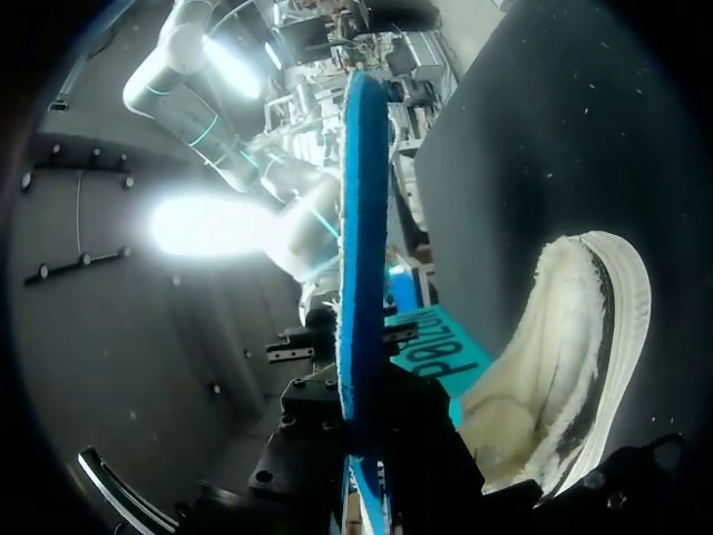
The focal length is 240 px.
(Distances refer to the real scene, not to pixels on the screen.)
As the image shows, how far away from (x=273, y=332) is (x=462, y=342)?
4.533 m

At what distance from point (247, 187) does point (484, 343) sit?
66.8 cm

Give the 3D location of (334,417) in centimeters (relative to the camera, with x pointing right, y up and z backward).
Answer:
(-1.0, -4.9, -7.1)

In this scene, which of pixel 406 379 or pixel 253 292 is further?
pixel 253 292

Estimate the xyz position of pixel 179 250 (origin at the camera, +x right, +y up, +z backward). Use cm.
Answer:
(-219.2, 29.9, -216.7)

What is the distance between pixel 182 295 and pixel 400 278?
2.462 metres

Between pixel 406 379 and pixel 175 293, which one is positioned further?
pixel 175 293

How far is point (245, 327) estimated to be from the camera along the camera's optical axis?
352.1cm

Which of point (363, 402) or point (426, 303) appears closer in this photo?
point (363, 402)

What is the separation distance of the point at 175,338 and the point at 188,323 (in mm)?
280

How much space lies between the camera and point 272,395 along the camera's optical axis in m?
3.396

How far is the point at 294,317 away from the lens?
5.435 m

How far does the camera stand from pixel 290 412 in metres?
0.072

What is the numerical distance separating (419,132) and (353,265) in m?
3.170

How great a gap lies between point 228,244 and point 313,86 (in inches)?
88.40

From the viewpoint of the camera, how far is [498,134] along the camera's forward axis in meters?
0.174

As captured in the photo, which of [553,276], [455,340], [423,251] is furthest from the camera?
[423,251]

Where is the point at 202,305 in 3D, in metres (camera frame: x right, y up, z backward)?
(-2.030, -0.385, -2.438)

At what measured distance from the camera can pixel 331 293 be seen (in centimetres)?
26.4

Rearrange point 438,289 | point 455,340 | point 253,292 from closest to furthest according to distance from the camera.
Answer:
point 455,340 → point 438,289 → point 253,292

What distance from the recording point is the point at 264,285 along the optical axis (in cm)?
436.2

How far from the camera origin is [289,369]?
4.265m

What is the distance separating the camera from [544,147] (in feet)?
0.392
